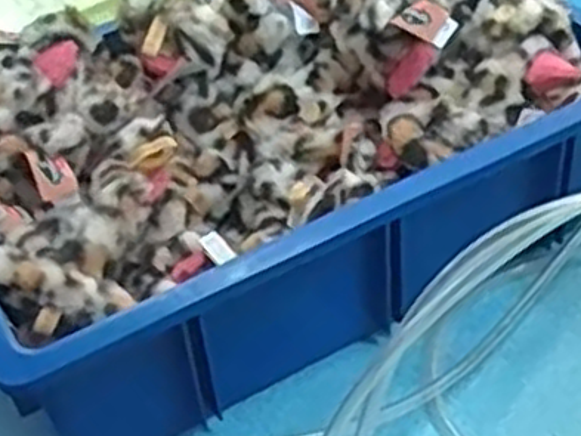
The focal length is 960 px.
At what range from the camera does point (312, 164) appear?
0.647 meters

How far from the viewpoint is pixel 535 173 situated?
0.575 metres

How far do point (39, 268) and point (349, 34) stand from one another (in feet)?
0.885

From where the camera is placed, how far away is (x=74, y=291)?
1.692 ft

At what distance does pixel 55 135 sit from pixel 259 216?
143 mm

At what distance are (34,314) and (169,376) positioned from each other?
0.279 feet

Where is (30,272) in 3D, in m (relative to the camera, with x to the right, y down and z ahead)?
(-0.139, 0.029, 0.511)

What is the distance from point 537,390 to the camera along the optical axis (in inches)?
22.29

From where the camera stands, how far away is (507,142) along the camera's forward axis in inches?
21.81

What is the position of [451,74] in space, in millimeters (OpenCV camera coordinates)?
(107, -95, 644)

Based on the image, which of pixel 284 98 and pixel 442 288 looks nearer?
pixel 442 288

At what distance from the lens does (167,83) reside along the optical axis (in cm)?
66.4

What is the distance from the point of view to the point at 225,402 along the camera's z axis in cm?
56.4

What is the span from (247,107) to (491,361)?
0.244m

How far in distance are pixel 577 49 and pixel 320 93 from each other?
17.1 cm

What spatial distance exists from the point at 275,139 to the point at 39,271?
205 mm

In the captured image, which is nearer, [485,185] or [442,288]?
[442,288]

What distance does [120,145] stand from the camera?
2.015 feet

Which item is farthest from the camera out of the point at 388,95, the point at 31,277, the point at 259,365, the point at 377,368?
the point at 388,95

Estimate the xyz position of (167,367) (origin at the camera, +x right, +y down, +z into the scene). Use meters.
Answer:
(-0.070, 0.085, 0.545)

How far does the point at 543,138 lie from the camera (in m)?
0.563

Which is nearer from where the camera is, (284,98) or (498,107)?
(498,107)

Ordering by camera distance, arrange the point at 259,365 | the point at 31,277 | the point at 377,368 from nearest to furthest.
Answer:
the point at 377,368, the point at 31,277, the point at 259,365
